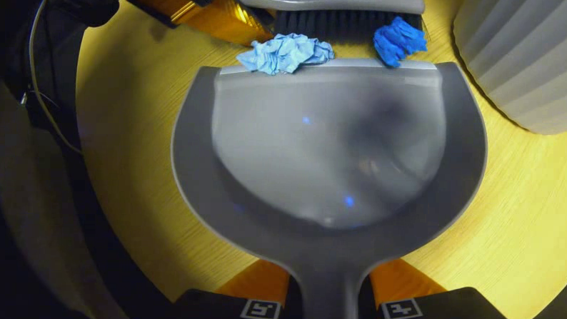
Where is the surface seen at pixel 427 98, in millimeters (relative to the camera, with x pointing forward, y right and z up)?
(139, 105, 52)

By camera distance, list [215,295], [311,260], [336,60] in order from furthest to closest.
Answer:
1. [336,60]
2. [311,260]
3. [215,295]

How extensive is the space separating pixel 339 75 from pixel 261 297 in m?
0.166

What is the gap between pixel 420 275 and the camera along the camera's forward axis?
3.23 inches

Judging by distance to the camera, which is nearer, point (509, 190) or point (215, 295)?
point (215, 295)

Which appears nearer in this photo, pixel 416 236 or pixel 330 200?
pixel 416 236

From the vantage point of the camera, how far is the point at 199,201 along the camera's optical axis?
126 millimetres

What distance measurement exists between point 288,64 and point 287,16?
4.6cm

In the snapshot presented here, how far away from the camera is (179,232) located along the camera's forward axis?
19.0 cm

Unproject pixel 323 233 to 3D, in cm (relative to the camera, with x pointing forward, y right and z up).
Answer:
(13.7, 2.4, -5.4)

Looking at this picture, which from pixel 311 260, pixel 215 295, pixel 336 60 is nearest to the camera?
pixel 215 295

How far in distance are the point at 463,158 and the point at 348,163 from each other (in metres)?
0.078

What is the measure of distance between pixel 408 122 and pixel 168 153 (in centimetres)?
21.4

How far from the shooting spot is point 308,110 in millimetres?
160

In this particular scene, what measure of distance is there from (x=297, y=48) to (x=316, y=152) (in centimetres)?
8.8

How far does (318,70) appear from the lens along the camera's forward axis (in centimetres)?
15.9

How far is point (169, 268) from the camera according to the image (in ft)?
0.622

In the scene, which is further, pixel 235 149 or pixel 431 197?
pixel 235 149

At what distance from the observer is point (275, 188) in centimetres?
15.4

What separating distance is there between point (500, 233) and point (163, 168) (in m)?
0.319

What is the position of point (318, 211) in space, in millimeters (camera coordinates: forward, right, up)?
(145, 22, -39)

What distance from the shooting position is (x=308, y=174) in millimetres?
153

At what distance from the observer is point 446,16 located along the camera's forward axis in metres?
0.160
